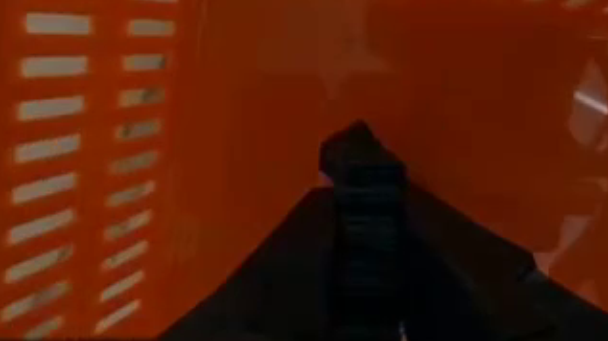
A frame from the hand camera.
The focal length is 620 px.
the spot at pixel <242, 190> vs the spot at pixel <6, 204> depth delta: 1.5 in.
camera-to-spot at pixel <18, 75> distance: 3.8 in.
viewer distance to the spot at pixel <217, 136>: 5.4 in.
the spot at pixel <269, 326> to the spot at pixel <242, 190> dist: 3.1 in.
which nearer the spot at pixel <269, 326> or the spot at pixel <516, 20>: The spot at pixel <269, 326>.
distance from camera to the spot at pixel <112, 52>: 4.5 in.
